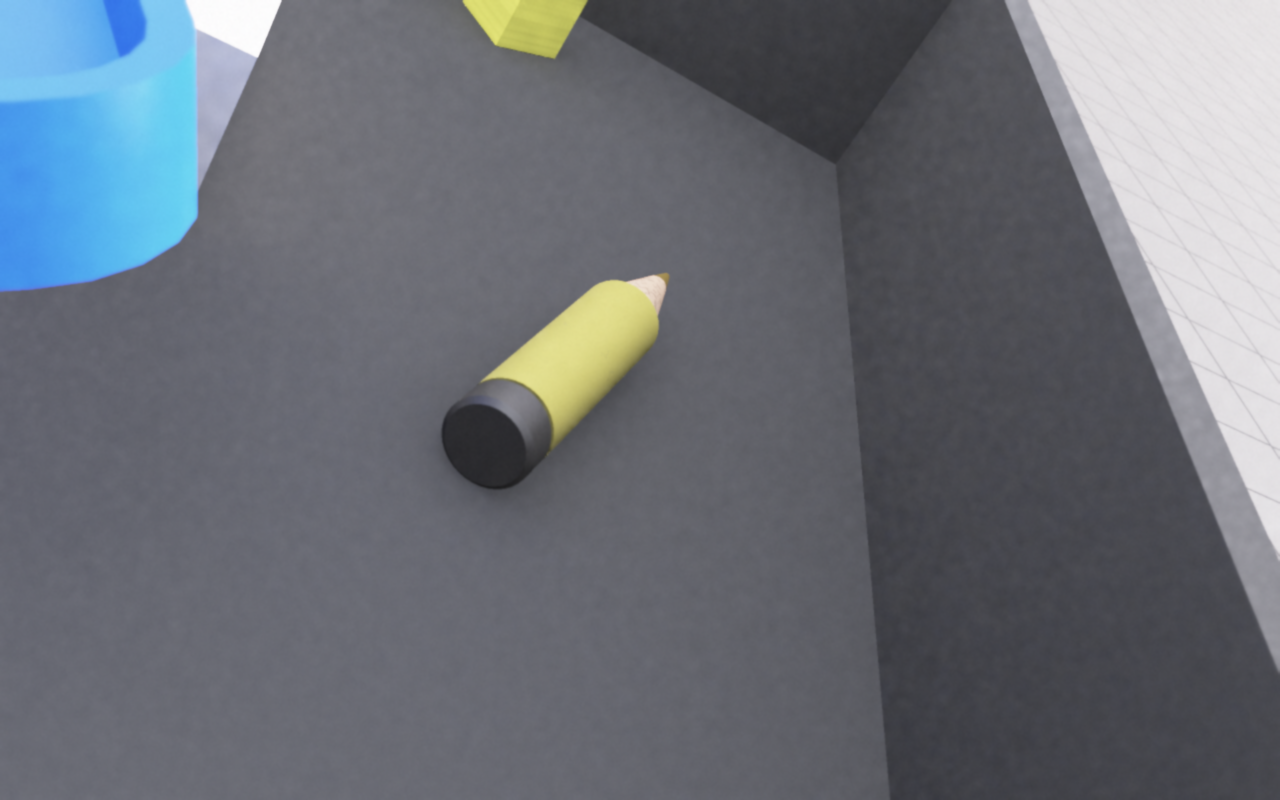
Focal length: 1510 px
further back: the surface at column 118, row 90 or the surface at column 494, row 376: the surface at column 494, row 376
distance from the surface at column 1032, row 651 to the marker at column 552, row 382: 9 cm
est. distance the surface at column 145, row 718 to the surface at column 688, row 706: 8 cm
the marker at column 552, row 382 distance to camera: 24 cm
